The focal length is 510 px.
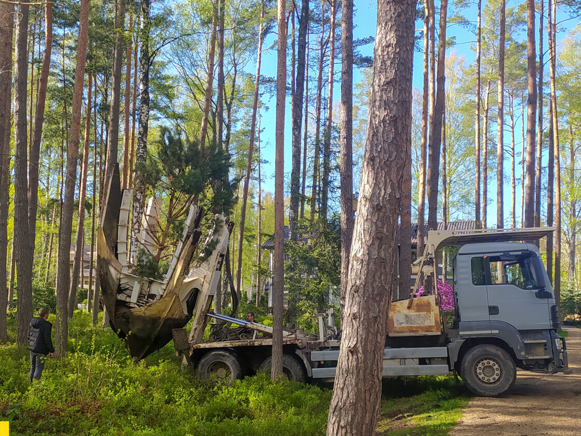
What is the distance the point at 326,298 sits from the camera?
1491 cm

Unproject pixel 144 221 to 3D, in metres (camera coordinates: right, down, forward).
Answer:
(-3.55, 0.09, 12.49)

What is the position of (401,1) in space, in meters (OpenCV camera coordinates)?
(1.21, -2.35, 5.39)

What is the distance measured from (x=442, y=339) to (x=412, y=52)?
20.1 feet

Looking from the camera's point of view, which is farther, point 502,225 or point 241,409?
point 502,225

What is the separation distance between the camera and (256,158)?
32780mm

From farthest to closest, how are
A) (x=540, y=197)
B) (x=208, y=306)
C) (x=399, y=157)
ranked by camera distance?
(x=540, y=197), (x=208, y=306), (x=399, y=157)

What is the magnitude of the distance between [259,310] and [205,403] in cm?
1377

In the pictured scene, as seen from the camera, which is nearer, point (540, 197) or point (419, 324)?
point (419, 324)

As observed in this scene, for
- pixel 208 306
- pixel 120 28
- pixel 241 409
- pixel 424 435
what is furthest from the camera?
pixel 120 28

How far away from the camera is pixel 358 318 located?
17.0 ft

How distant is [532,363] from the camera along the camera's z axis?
914cm

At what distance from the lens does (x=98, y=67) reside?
70.3 feet

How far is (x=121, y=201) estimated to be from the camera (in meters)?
11.4

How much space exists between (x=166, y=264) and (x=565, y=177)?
35416 mm

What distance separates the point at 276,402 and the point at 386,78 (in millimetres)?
5656

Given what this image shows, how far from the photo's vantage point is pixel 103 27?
752 inches

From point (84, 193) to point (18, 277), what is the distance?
6797 mm

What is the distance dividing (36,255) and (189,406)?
38.0 meters

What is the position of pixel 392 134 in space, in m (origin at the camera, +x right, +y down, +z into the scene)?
(1.09, -0.88, 5.31)

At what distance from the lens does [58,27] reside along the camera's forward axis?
2021 cm

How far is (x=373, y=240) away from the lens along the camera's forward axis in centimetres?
523

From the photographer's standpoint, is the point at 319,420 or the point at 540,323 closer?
the point at 319,420
